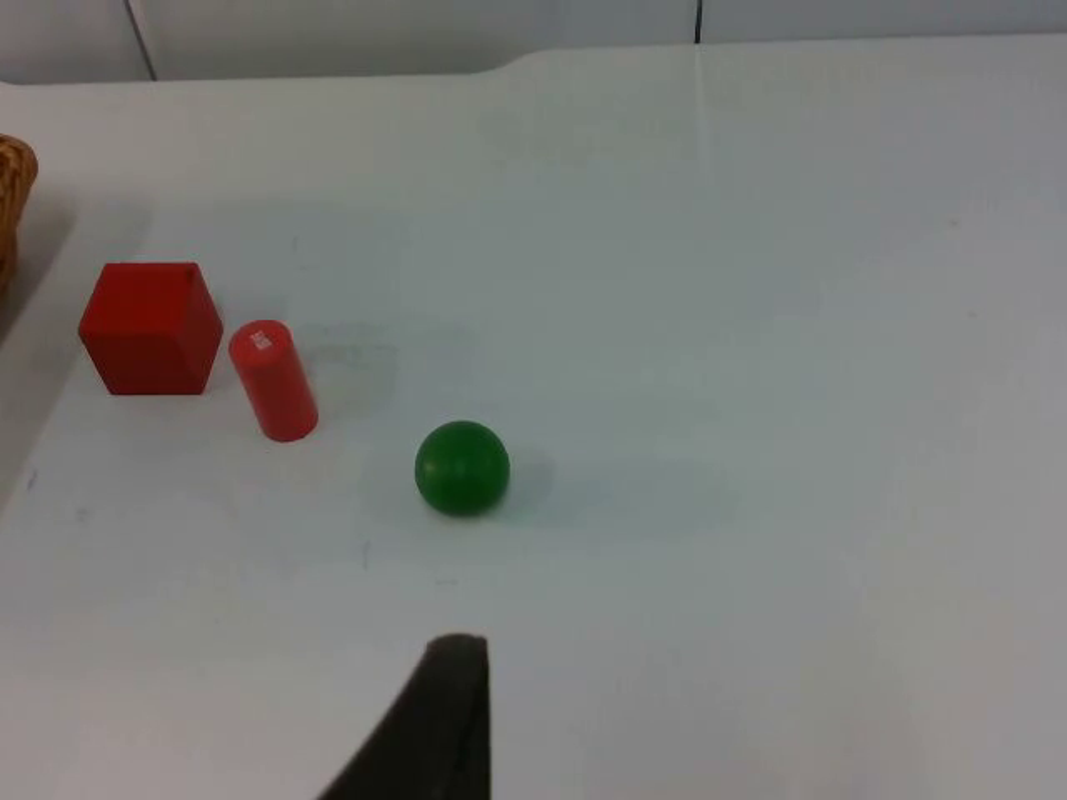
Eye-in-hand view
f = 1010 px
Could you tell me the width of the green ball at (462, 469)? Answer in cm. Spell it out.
four centimetres
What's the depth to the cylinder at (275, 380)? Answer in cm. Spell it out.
forty-seven centimetres
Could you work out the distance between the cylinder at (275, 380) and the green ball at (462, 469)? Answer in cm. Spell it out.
ten centimetres
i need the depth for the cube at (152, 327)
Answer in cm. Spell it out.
forty-nine centimetres
